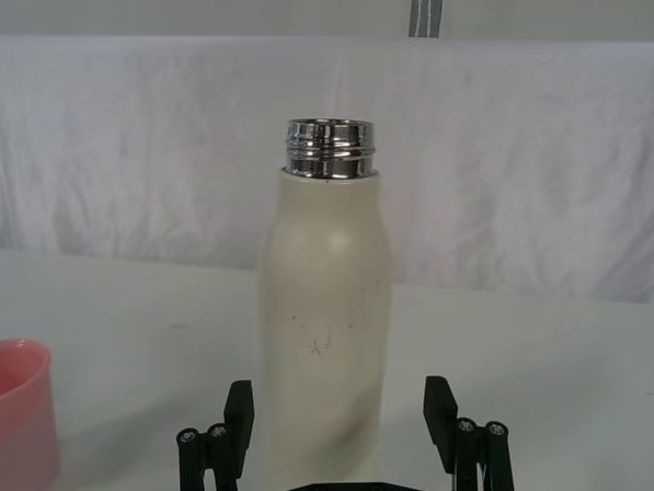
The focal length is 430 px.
depth of the point at (595, 120)

21.1 in.

Need depth of the point at (569, 299) from the camera.

21.4 in.

What depth does the camera see the point at (502, 230) at?

23.3 in.

